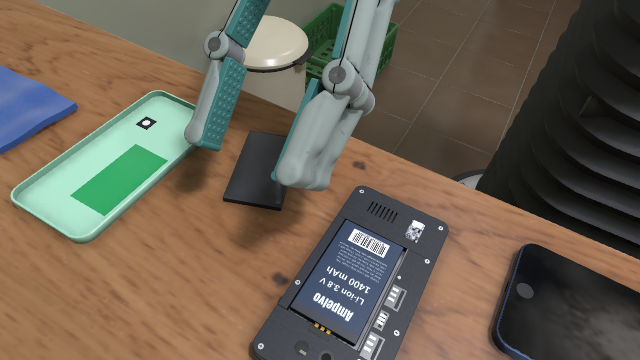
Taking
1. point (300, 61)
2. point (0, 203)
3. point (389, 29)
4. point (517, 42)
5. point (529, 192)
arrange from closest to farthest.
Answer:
point (0, 203)
point (529, 192)
point (300, 61)
point (389, 29)
point (517, 42)

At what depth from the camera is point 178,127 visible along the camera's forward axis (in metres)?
0.291

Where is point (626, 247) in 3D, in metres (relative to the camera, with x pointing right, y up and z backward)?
(0.375, -0.083, -0.509)

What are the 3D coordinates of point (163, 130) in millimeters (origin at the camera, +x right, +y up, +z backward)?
(-108, 34, -288)

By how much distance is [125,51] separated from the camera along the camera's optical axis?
347mm

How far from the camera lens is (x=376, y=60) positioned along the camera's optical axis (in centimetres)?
20.6

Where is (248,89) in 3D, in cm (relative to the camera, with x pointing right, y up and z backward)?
(-19.3, 24.5, -112.4)

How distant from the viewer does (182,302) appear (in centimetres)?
21.1

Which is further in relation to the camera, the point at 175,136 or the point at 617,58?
the point at 617,58

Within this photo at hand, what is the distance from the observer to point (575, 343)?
0.203 meters

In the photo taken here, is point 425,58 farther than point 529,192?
Yes

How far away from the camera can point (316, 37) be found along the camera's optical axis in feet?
5.553

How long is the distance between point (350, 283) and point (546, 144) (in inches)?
16.11

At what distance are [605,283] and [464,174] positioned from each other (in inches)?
32.57

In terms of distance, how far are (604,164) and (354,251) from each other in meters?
0.369

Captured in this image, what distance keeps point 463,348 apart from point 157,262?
16.4 centimetres

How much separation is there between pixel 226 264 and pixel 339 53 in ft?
0.414

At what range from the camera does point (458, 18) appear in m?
2.041

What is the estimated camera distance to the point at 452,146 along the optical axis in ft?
4.730

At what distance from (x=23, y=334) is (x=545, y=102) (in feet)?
1.852

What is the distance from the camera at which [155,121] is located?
0.961 ft

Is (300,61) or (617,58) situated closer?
(617,58)

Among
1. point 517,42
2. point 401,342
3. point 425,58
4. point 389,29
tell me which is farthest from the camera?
point 517,42
